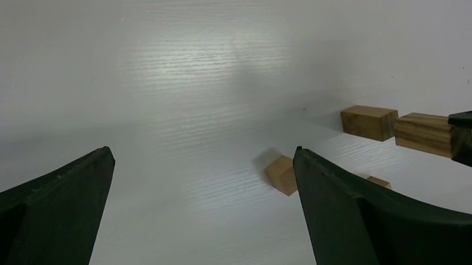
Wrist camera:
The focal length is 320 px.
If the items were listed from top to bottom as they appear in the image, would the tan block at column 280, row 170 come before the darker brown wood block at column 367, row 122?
no
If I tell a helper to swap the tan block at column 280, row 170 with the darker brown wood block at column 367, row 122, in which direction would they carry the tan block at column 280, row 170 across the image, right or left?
right
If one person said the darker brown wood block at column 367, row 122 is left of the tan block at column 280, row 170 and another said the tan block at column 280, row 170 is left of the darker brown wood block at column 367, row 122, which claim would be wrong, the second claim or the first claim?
the first claim
